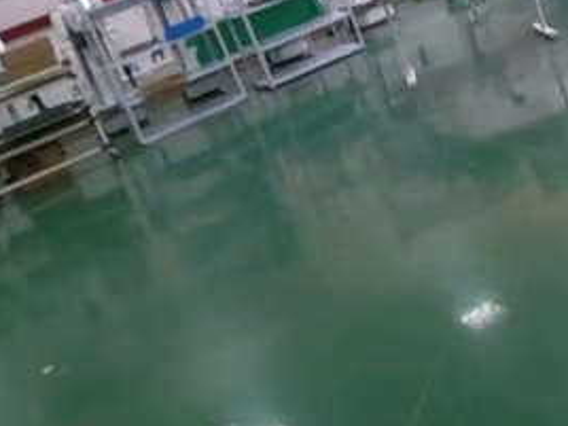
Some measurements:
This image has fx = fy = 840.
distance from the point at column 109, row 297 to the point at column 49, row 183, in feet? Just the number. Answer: 9.3
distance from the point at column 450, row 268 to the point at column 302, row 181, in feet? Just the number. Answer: 5.0
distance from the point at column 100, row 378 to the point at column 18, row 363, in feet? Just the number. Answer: 2.0
